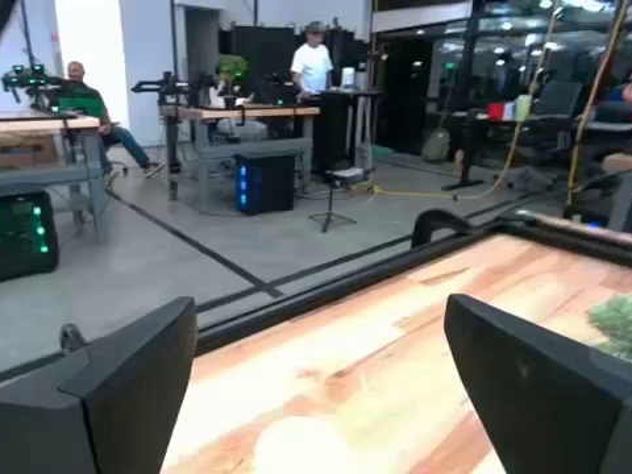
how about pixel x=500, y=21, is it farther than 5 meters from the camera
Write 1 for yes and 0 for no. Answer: 0
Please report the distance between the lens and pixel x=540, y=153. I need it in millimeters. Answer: That's 3554 millimeters.
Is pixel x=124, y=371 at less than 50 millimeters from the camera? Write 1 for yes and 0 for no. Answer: 0
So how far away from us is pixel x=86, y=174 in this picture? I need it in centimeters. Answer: Around 247.7 centimeters.
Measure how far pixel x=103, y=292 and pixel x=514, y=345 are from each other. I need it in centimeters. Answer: approx 225.8 centimeters
